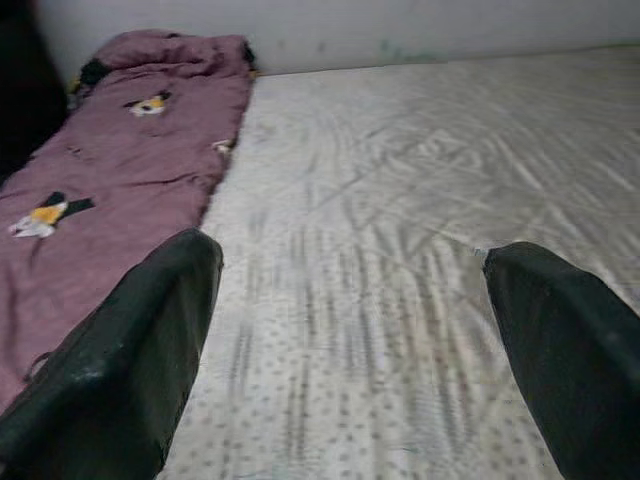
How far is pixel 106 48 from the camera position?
1.122 metres

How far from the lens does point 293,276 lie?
1.859 ft

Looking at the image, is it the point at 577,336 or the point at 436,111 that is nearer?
the point at 577,336

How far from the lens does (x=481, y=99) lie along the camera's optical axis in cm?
98.1

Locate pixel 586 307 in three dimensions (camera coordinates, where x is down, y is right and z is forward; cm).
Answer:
(1.2, 4.5, 6.8)

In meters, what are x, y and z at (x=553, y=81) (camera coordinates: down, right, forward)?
(-0.396, 0.596, 1.039)

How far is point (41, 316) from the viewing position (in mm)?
510

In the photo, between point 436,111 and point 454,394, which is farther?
point 436,111

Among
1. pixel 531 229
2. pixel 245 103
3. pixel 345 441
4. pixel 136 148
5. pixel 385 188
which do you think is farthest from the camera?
pixel 245 103

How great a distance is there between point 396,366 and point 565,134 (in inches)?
26.00

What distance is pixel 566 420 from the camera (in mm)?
72

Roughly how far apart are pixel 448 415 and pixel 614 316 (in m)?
0.384

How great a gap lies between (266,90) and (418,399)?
0.931 metres

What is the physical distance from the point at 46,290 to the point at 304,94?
76.5 cm

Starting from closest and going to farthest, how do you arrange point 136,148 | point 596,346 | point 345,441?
point 596,346 → point 345,441 → point 136,148

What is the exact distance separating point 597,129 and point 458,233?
0.476 meters

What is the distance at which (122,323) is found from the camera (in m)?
0.061

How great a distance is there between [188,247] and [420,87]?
1089 mm

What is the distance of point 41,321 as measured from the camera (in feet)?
1.655

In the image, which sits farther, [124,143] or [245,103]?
[245,103]

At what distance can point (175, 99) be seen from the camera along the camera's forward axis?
3.341 ft

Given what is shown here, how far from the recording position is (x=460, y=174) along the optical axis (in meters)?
0.733

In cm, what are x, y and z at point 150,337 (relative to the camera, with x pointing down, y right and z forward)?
(1.6, -2.6, 6.3)
